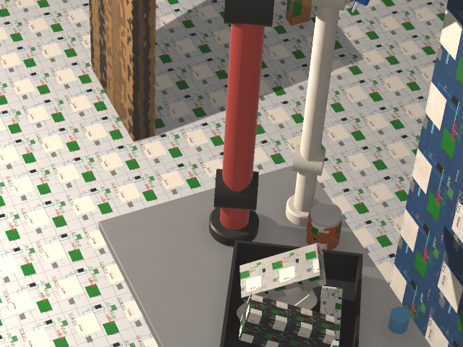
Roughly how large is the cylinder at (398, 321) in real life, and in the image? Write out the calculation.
True size ≈ 6.1 cm
Endpoints: (396, 332), (402, 306)
Size in the image = sqrt((402 - 396)^2 + (332 - 306)^2) = 27 px
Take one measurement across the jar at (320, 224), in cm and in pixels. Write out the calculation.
True size ≈ 7.9 cm
Endpoints: (308, 223), (340, 227)
Size in the image = sqrt((340 - 308)^2 + (227 - 223)^2) = 32 px
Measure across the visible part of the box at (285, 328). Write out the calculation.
True size ≈ 20.0 cm
Endpoints: (242, 316), (332, 341)
Size in the image = sqrt((332 - 242)^2 + (341 - 316)^2) = 93 px
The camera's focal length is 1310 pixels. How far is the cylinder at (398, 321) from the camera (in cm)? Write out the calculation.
Distance from the camera = focal length * true size / size in the image = 1310 * 6.1 / 27 = 296.0 cm
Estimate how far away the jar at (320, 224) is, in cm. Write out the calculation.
Distance from the camera = focal length * true size / size in the image = 1310 * 7.9 / 32 = 323.4 cm
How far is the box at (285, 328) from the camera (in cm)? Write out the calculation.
Distance from the camera = focal length * true size / size in the image = 1310 * 20.0 / 93 = 281.7 cm
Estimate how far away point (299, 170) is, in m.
3.090
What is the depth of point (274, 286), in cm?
292.5
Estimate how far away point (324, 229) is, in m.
3.094
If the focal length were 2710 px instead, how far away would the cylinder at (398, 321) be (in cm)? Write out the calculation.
Distance from the camera = focal length * true size / size in the image = 2710 * 6.1 / 27 = 612.3 cm
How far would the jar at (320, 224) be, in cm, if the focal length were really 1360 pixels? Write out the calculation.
Distance from the camera = focal length * true size / size in the image = 1360 * 7.9 / 32 = 335.8 cm
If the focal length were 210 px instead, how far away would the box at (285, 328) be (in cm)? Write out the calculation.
Distance from the camera = focal length * true size / size in the image = 210 * 20.0 / 93 = 45.2 cm
